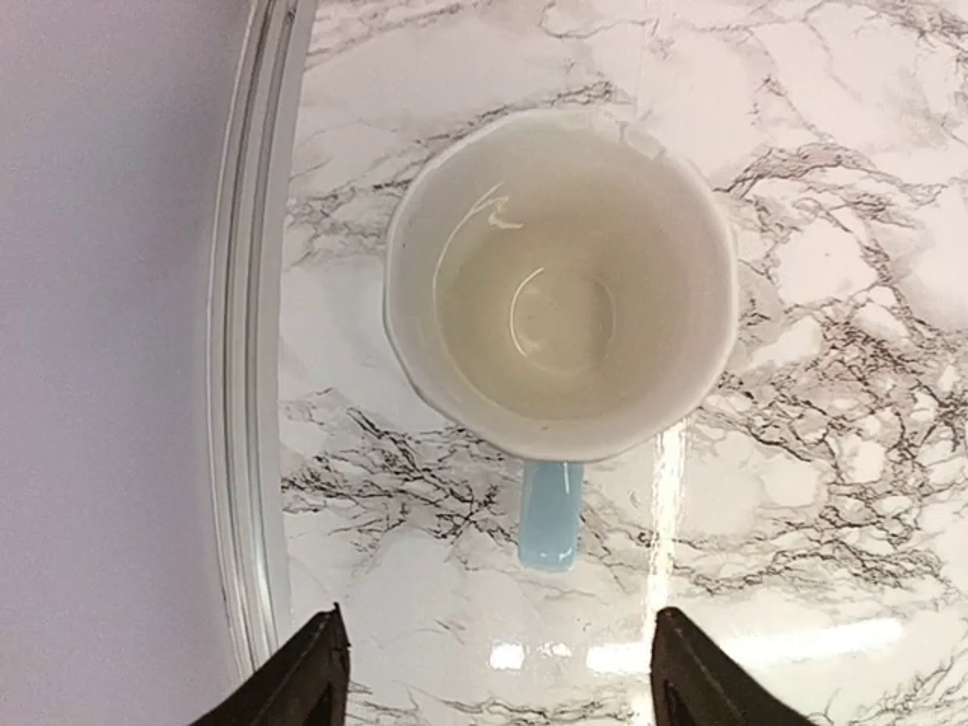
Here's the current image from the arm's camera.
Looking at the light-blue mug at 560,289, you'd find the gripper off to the left in this shot.
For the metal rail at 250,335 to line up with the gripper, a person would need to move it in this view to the right.
